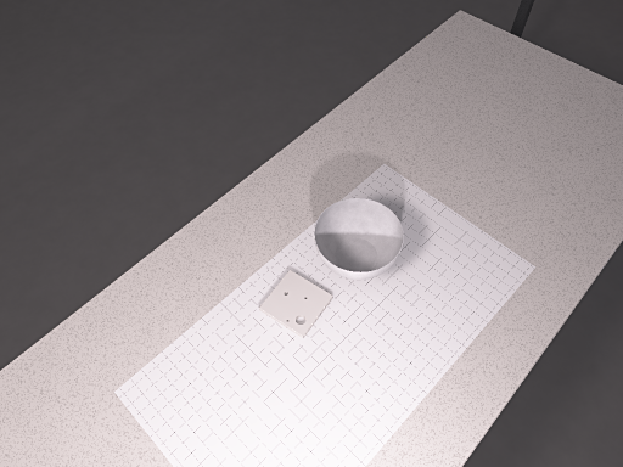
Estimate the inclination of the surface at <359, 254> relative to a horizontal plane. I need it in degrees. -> 0
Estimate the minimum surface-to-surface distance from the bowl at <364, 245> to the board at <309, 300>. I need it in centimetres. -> 3.7
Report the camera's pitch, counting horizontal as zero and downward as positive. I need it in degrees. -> 57
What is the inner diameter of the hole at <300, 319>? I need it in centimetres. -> 1.8
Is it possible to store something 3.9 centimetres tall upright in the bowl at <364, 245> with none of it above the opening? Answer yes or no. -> Yes.
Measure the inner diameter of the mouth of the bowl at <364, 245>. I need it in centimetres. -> 15.3
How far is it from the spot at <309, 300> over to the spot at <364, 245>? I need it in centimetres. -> 15.7
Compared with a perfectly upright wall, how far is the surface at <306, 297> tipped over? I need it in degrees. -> 90
